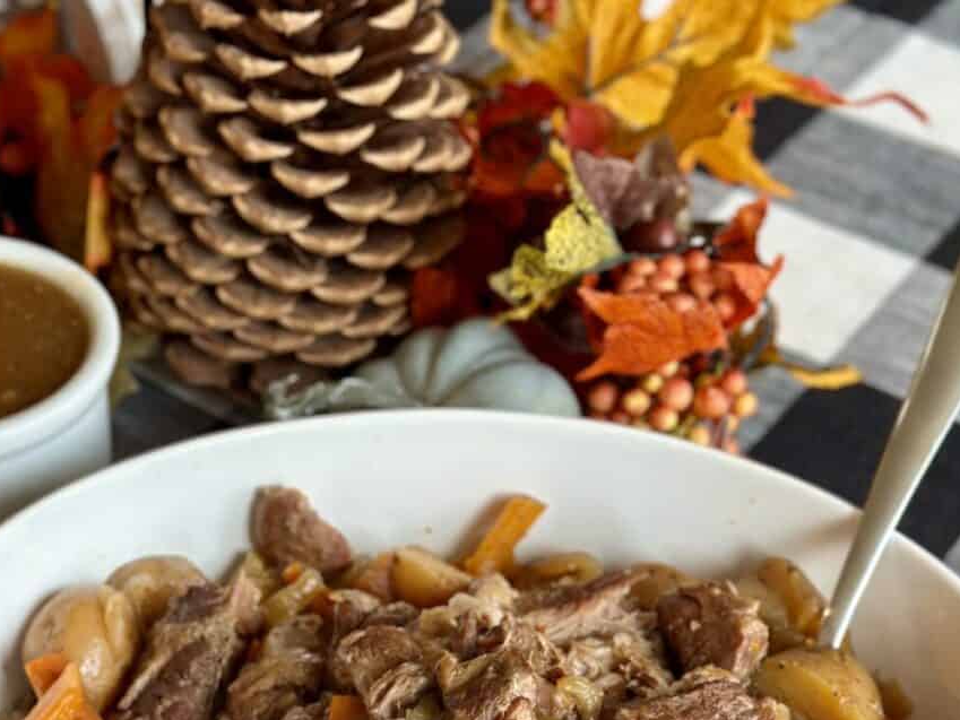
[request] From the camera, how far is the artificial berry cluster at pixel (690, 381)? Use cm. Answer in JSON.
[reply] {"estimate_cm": 79.7}
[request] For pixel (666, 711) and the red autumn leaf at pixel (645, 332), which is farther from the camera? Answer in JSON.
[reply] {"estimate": "red autumn leaf at pixel (645, 332)"}
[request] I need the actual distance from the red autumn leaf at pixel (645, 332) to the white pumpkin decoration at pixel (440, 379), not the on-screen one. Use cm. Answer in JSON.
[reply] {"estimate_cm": 7.2}
